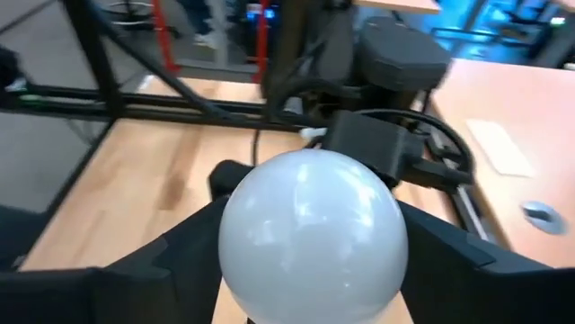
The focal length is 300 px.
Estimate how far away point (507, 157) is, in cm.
71.4
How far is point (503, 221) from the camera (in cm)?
57.5
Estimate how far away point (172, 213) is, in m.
0.52
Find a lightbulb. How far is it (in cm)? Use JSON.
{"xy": [310, 236], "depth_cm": 7.7}
